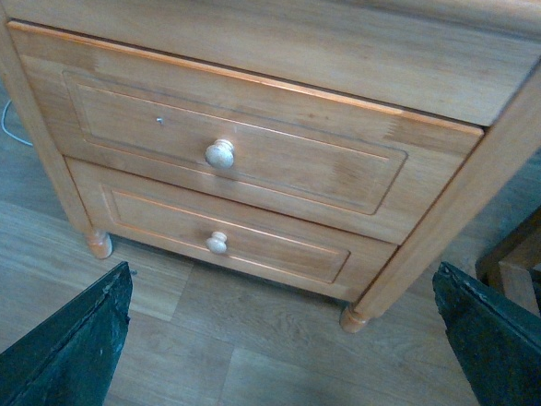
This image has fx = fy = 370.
Input: you're the gripper. is the drawer at column 227, row 143 less than 0.092 m from your fingertips? Write 1 for yes and 0 for no.
Output: 0
